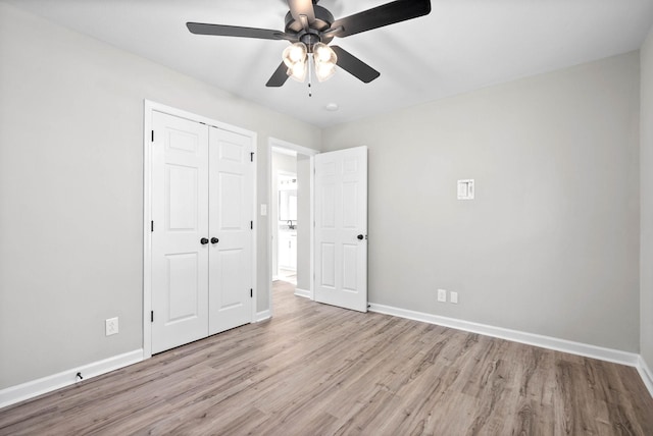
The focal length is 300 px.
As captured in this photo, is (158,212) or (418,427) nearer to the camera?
(418,427)

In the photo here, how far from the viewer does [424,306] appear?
362 cm

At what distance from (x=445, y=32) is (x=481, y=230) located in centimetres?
199

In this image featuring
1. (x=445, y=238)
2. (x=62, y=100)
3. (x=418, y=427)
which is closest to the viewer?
(x=418, y=427)

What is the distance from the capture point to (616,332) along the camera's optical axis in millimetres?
2568

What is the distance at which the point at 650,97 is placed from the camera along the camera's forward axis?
2.25 m

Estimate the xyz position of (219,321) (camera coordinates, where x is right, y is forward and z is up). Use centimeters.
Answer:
(-114, 321, -111)

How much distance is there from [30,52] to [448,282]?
4.16 m

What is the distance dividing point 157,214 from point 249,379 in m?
1.63

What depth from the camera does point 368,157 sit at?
413cm

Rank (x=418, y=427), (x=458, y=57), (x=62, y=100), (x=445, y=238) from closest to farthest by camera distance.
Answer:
(x=418, y=427), (x=62, y=100), (x=458, y=57), (x=445, y=238)

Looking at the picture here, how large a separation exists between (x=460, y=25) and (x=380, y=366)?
271 cm

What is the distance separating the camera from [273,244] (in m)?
6.59

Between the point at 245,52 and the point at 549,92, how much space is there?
2.85 meters

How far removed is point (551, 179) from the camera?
286cm

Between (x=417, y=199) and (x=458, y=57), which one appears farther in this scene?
(x=417, y=199)

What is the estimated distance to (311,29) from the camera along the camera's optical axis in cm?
177

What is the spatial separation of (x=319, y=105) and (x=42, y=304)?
10.4 ft

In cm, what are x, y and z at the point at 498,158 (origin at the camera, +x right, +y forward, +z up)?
(180, 315, 62)

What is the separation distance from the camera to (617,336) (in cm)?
256

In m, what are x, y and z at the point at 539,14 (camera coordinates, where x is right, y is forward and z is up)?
(1.46, 2.06, 1.40)

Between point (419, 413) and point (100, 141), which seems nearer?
point (419, 413)

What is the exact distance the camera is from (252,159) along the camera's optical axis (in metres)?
3.53
